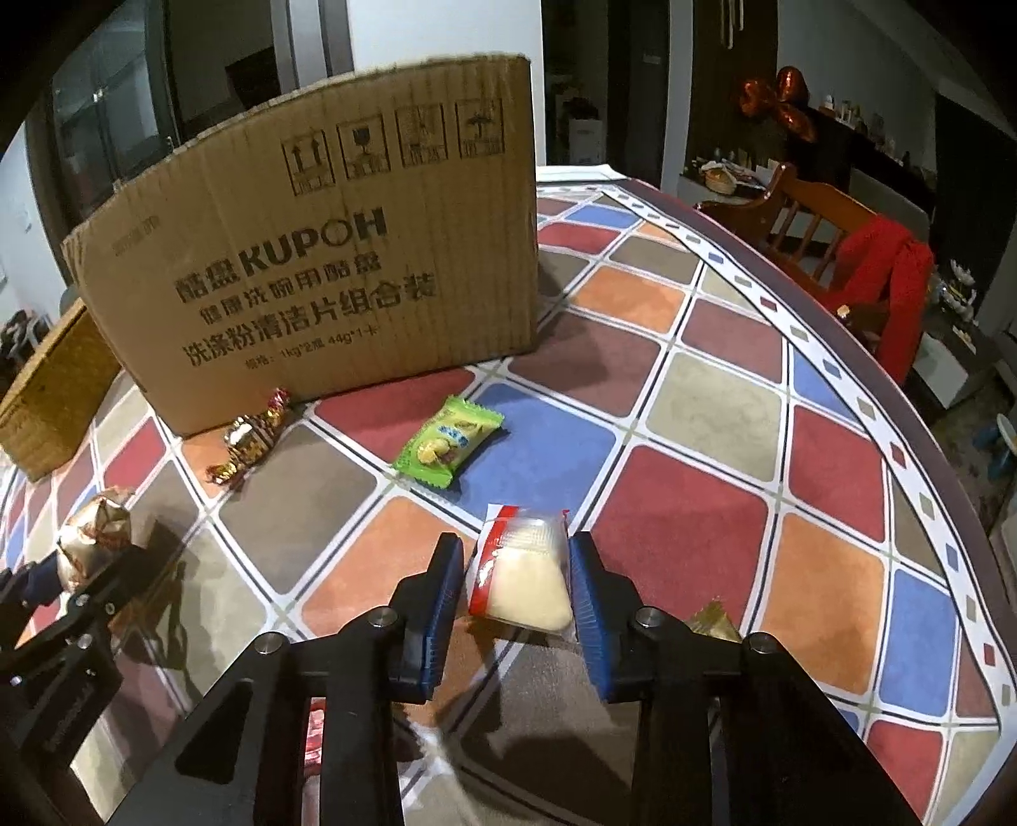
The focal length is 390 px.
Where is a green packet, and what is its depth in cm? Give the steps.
Position in the image: (446, 440)
Opposite edges: (425, 422), (467, 457)
Span in the image = sqrt((467 - 425)**2 + (457 - 422)**2) = 55 px
True span ~ 2.3 cm
Depth = focal length * true span / span in the image = 390 * 2.3 / 55 = 16.3 cm
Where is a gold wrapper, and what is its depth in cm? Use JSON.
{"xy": [248, 440], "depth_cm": 16.2}
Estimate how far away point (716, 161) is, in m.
1.703
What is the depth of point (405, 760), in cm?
9.1
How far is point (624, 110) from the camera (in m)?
2.220
